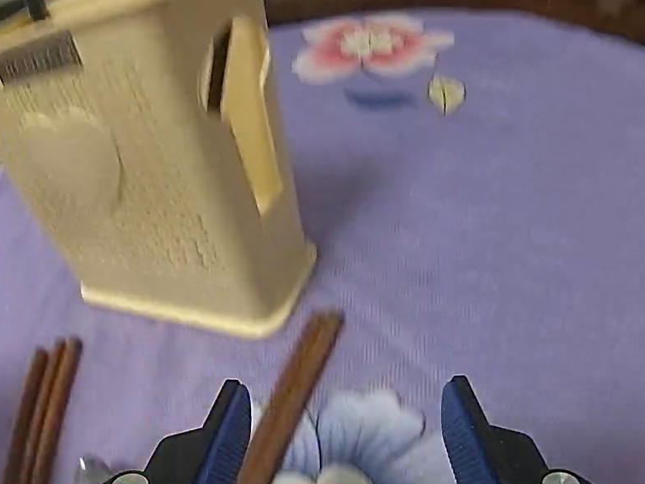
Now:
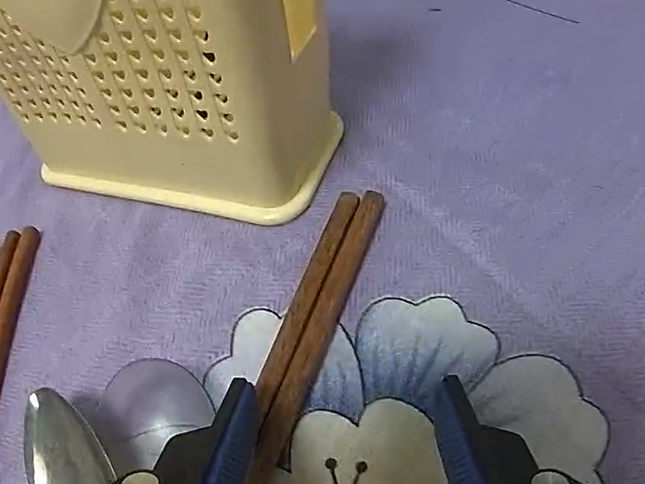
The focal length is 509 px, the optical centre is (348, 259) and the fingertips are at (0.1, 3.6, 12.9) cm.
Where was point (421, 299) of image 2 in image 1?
[367, 391]
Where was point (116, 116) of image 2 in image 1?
[135, 258]
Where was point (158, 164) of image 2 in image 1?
[170, 292]
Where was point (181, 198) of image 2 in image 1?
[189, 317]
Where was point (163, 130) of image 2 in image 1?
[172, 268]
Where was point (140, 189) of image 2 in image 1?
[158, 309]
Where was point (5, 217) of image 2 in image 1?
[52, 326]
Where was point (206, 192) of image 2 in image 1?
[207, 312]
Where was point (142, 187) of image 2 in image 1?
[159, 307]
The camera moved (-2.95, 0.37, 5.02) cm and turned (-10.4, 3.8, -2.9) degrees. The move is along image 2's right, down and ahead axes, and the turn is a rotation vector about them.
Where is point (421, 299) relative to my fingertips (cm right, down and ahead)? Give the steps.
Same point in image 1: (367, 391)
Lens distortion: small
Corrected for the turn = (367, 391) rotated by (10.4, -3.8, 2.9) degrees = (329, 296)
Parallax in x = 329 - 421 = -92 px
Pixels from centre = 329 - 348 = -19 px
Depth = (focal length · move right - pixels from centre · move ahead) / parallax = (509 · (-2.95) - (-19) · 5.02) / (-92) = (-1501.55 - (-95.38)) / (-92) = -1406.17 / (-92) = 15.3 cm
Right of the camera = (x - centre x) · depth / focal length = (421 - 348) · 15.3 / 509 = 2.2 cm
Down from the camera = (y - centre y) · depth / focal length = (299 - 259) · 15.3 / 509 = 1.2 cm
Offset = (right, down, depth) - fingertips = (2.2, 1.2, 15.3) - (0.1, 3.6, 12.9) = (2.1, -2.4, 2.4) cm
Between the fingers? no
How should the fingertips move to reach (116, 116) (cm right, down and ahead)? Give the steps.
Same point in image 1: (135, 258)
Lens distortion: too large to triangulate
Depth ≈ 15.4 cm
Right of the camera ≈ -7.8 cm
Down from the camera ≈ -4.8 cm
Offset = (right, down, depth) - fingertips = (-7.8, -4.8, 15.4) - (0.1, 3.6, 12.9) = (-7.9, -8.4, 2.5) cm
Between the fingers? no
